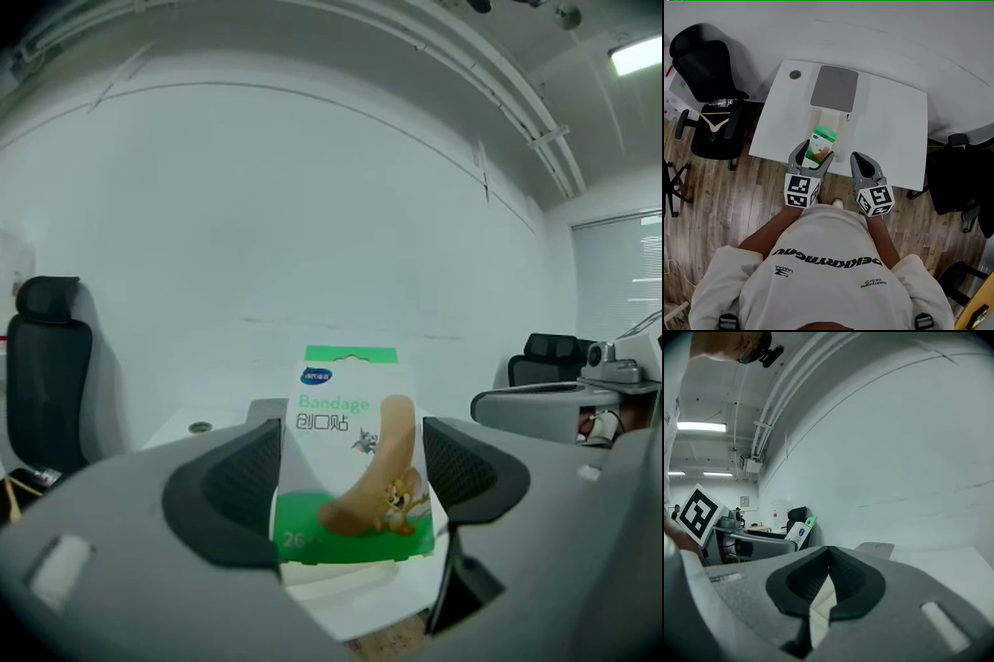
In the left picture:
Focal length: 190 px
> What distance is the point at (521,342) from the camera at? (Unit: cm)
109.9 cm
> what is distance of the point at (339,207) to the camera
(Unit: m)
0.667 m
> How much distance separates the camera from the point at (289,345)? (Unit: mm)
655 mm
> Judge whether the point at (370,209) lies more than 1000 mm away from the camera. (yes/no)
no
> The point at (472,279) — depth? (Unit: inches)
34.7 in
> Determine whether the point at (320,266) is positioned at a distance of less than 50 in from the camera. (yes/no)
yes
